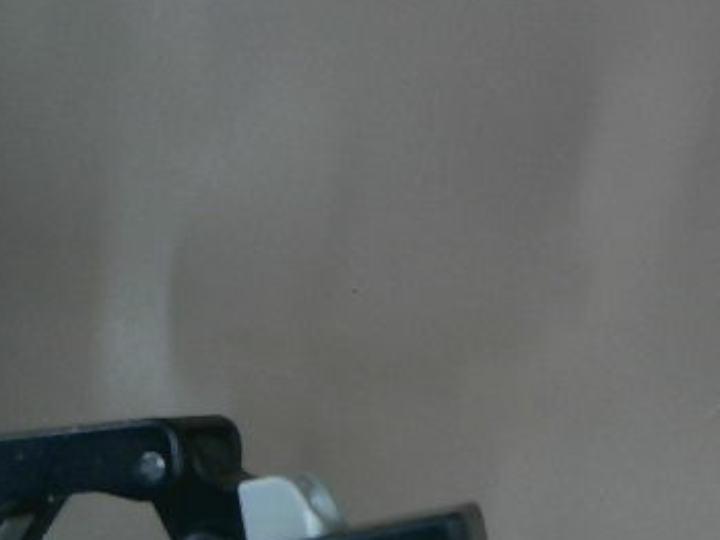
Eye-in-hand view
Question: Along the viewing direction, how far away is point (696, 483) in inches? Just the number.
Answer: 11.2

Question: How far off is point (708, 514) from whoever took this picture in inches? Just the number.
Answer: 11.2

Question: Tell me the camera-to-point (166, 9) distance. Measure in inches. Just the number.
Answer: 13.8

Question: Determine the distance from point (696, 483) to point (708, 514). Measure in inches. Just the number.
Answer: 0.4

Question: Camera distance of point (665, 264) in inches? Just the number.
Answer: 10.8

